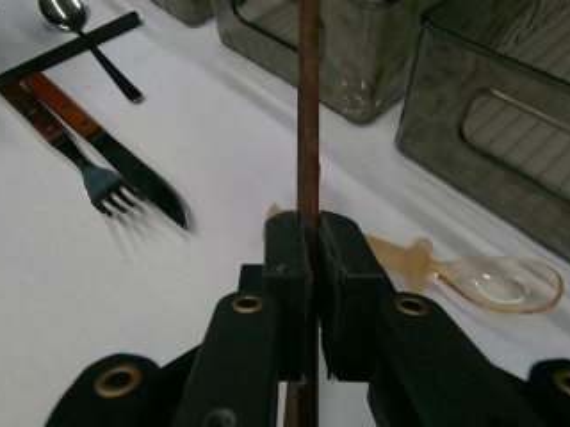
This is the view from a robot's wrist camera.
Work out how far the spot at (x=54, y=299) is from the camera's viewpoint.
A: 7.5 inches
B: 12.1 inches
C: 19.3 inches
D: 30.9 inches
A: 7.5 inches
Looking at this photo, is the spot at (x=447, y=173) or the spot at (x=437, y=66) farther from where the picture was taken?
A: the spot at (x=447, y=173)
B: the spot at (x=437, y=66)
A: the spot at (x=447, y=173)
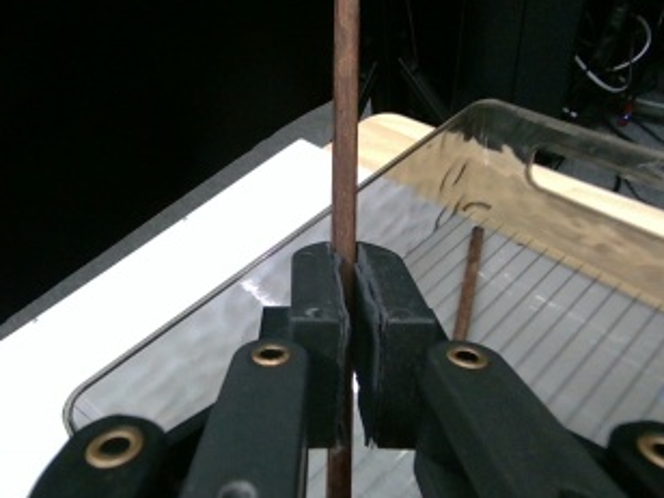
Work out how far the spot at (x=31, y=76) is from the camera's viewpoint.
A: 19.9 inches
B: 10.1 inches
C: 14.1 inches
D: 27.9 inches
A: 19.9 inches
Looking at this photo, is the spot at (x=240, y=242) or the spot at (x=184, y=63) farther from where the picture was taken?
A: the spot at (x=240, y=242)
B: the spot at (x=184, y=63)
B: the spot at (x=184, y=63)
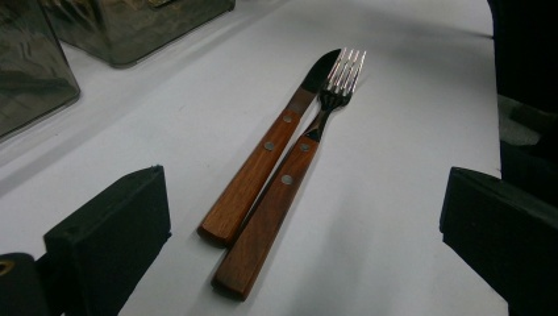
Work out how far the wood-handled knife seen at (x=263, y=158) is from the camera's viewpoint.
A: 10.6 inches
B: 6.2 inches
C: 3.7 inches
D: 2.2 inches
B: 6.2 inches
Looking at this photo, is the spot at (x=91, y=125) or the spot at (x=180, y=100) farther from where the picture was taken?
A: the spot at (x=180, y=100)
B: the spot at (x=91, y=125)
A: the spot at (x=180, y=100)
